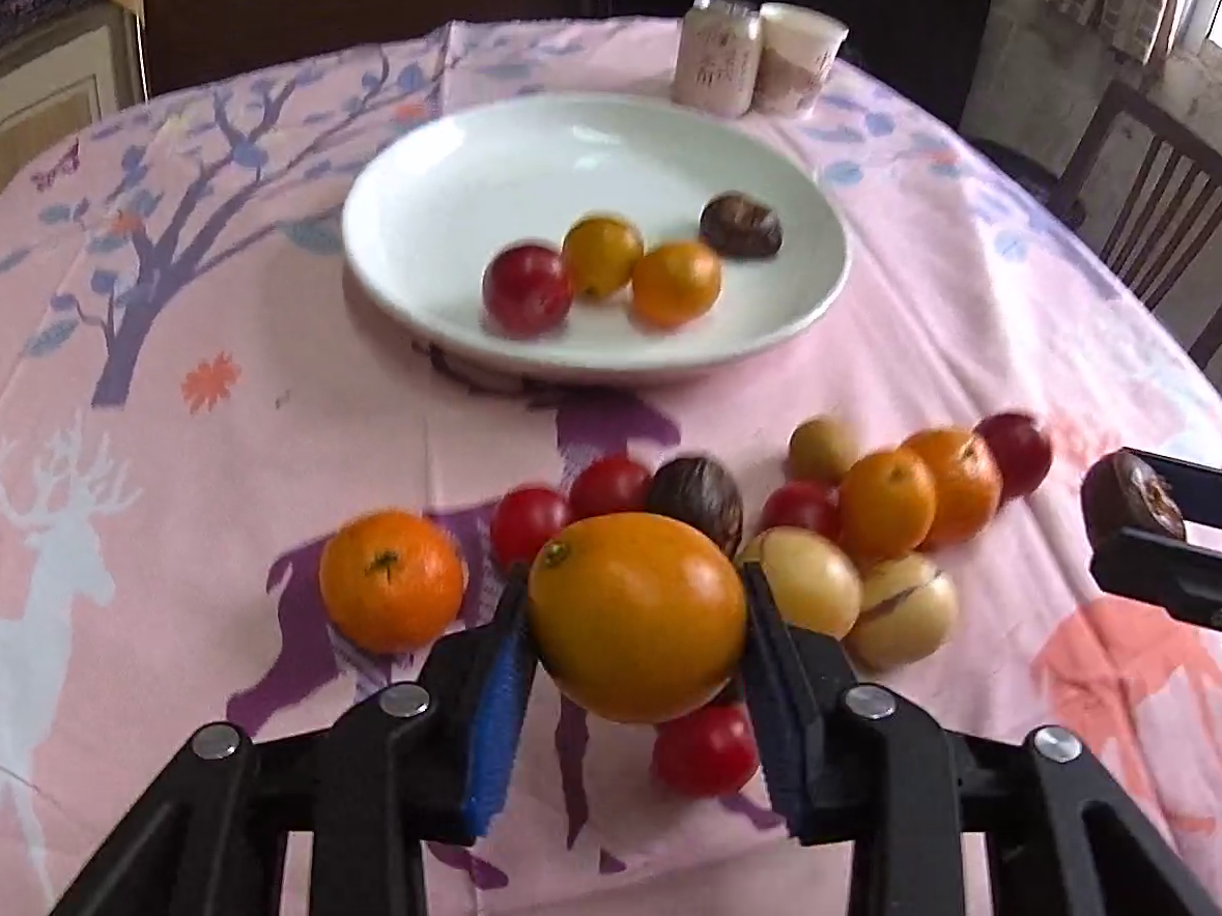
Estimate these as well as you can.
6.1 cm of clearance, enough for the orange @ [634, 600]? True or false?
true
Would you say the white oval plate @ [485, 179] or the orange @ [634, 600] is farther from the camera? Use a full sentence.
Depth comparison of the white oval plate @ [485, 179] and the orange @ [634, 600]: the farther is the white oval plate.
